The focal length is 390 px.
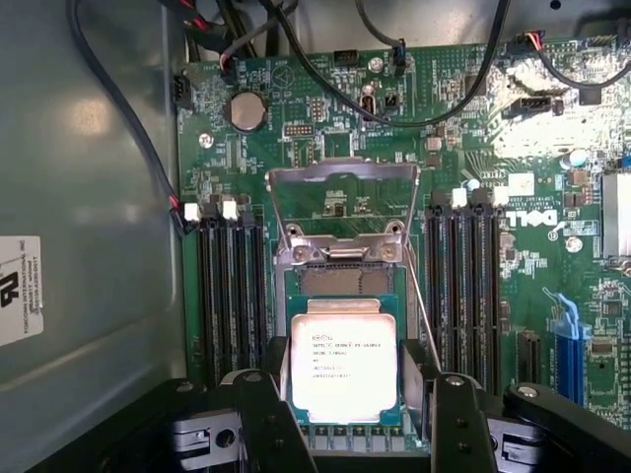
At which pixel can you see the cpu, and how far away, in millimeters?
(344, 360), 143 millimeters

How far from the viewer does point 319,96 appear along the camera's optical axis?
0.211 m

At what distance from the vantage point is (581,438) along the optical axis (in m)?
0.082

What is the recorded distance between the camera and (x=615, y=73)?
7.80 inches

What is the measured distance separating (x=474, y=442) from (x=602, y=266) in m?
0.176

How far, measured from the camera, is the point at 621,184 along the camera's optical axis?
189mm

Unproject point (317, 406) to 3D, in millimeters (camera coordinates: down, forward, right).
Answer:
(61, 142, 1)

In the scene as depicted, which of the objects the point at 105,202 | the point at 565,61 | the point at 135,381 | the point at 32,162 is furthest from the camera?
the point at 565,61

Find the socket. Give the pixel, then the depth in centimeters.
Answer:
(344,282), 20.5 centimeters

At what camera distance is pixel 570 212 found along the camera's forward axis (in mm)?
202

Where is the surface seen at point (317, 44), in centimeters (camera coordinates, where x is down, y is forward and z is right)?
(-11.4, 22.3, 0.2)

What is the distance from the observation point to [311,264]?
209 mm

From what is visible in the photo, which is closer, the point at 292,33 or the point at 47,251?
the point at 47,251

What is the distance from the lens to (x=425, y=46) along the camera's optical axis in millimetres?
205

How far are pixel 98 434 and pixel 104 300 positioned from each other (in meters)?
0.083

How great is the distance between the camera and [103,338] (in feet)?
0.497

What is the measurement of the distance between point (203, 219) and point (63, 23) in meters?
0.100

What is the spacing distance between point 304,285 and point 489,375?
0.110 metres

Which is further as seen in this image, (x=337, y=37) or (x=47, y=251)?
(x=337, y=37)
